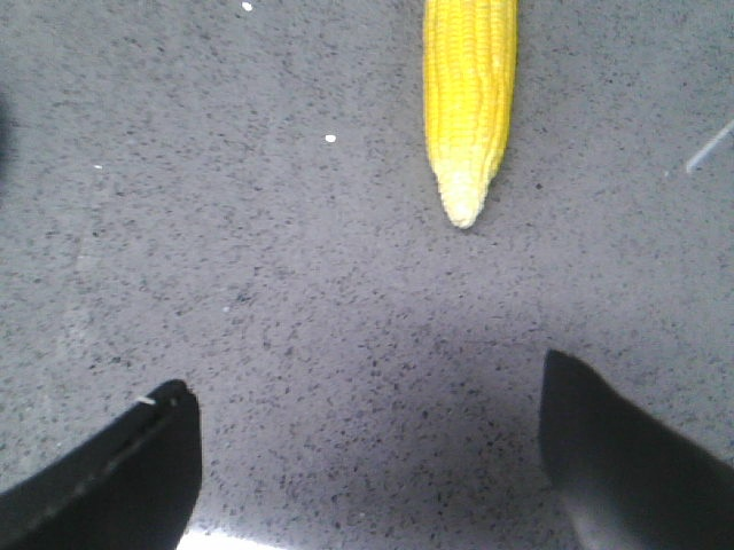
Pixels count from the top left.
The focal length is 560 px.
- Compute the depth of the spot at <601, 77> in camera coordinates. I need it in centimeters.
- around 34.4 cm
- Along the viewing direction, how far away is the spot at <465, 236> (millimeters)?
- around 300 mm
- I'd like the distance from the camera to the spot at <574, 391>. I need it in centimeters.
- around 10.1 cm
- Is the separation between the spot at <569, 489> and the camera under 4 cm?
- no
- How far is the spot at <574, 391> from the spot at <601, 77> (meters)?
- around 0.297 m
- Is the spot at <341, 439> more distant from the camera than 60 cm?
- no
